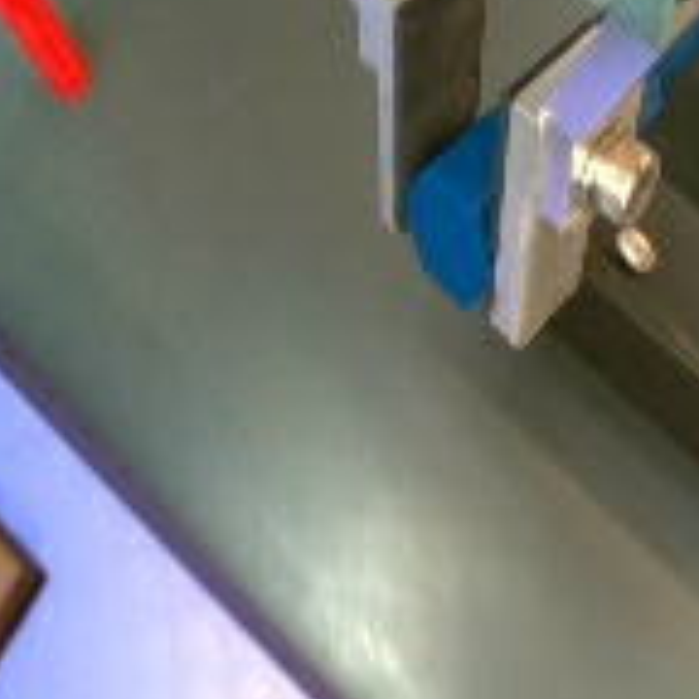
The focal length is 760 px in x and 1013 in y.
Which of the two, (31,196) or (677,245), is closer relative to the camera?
(677,245)

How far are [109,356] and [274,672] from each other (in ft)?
0.405

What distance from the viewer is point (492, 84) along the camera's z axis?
11.41 inches

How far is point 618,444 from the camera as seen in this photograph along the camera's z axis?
25.4cm

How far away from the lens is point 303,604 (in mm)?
256

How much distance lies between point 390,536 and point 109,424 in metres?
0.105

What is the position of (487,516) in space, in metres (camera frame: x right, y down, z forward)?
(0.047, 0.043, 0.255)

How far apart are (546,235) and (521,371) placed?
0.456 feet

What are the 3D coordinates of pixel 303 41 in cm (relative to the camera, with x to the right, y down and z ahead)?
(-1.7, -9.0, 30.4)

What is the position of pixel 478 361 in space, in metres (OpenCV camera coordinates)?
(0.046, 0.003, 0.267)

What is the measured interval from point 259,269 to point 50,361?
0.079 metres

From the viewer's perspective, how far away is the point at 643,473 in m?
0.251

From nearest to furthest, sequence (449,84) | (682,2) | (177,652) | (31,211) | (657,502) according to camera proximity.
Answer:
1. (682,2)
2. (449,84)
3. (177,652)
4. (657,502)
5. (31,211)

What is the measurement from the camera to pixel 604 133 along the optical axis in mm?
112

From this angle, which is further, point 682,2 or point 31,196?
point 31,196

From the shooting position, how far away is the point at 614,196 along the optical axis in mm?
111

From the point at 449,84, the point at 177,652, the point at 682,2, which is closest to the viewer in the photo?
the point at 682,2

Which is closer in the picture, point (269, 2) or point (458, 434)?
point (458, 434)

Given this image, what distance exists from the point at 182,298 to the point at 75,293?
0.040 m

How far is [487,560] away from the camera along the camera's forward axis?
25.2cm

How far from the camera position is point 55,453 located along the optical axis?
8.71 inches

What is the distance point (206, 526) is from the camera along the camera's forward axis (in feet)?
0.874

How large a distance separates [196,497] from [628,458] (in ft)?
0.491
